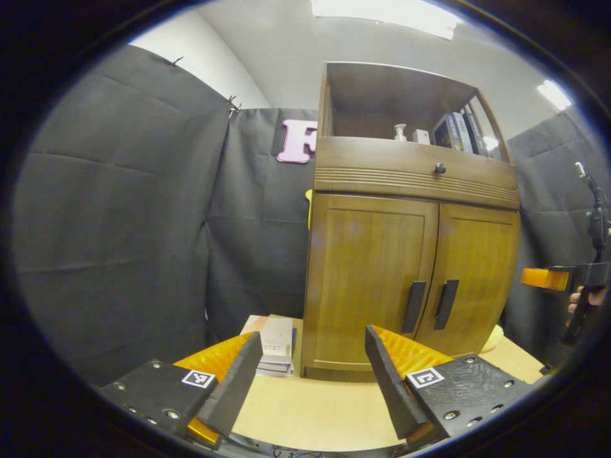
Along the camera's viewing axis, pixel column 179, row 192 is 82.5 cm out.
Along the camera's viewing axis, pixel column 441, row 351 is 40.1 cm out.
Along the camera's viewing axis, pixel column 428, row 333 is 41.0 cm out.
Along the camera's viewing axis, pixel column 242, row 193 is 108.9 cm out.
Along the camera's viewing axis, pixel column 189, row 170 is 87.4 cm out.
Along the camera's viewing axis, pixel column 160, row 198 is 71.9 cm out.
